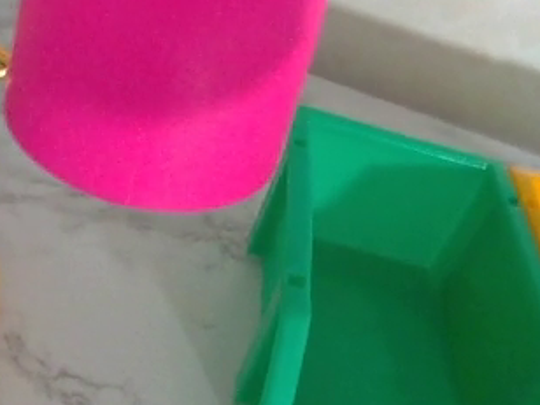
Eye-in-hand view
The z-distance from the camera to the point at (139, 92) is 15.8 cm.
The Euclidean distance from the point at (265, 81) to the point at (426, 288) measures 25.9 cm.
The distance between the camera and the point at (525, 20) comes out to 52.0 cm.
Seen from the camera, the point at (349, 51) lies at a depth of 55.9 cm.
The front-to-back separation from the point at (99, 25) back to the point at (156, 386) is 15.3 cm.
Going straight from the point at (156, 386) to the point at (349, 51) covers 34.5 cm.
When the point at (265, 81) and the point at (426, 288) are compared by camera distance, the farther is the point at (426, 288).
